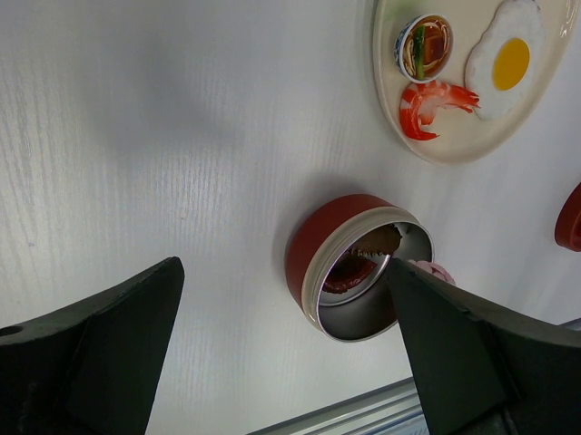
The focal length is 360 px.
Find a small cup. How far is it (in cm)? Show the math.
Location: (406, 35)
Opposite edges: (405, 75), (443, 17)
Apparent span = √((443 − 405)² + (75 − 17)²) = 69 px
Real span ≈ 4.3 cm
Depth = focal length × real span ÷ apparent span = 360 × 4.3 ÷ 69 = 22.4 cm
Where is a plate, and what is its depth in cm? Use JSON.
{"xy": [467, 138], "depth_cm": 31.4}
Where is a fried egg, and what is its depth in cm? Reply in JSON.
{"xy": [503, 61], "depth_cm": 28.3}
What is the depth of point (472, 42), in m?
0.271
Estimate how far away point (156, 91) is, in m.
0.198
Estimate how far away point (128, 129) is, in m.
0.200
